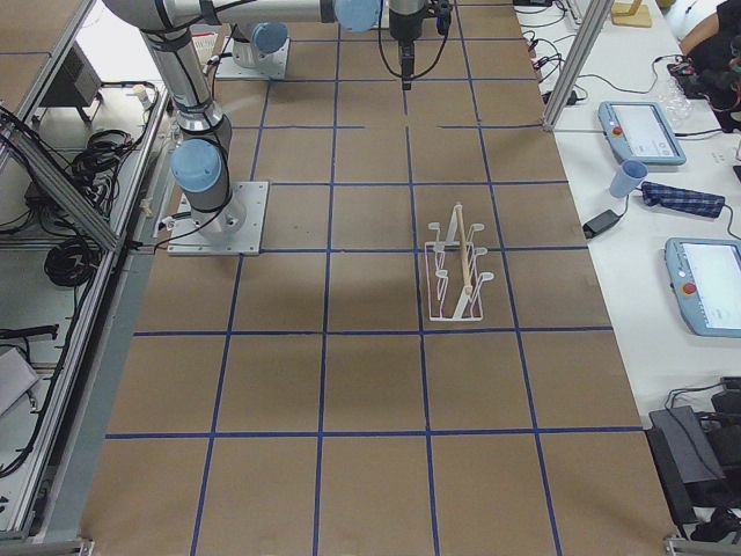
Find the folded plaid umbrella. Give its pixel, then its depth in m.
(657, 195), 1.326 m
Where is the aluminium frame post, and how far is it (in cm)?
(592, 23), 110.4 cm
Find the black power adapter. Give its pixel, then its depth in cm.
(592, 228), 128.4 cm
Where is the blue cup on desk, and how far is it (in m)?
(631, 173), 1.309 m
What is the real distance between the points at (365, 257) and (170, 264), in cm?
52.8
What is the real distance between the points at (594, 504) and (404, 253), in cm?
70.9
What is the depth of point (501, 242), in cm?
118.9
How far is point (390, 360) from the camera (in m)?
1.03
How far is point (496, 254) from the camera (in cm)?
117.2
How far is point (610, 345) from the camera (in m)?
1.04
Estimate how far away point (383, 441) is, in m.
0.94
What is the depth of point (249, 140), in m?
1.39
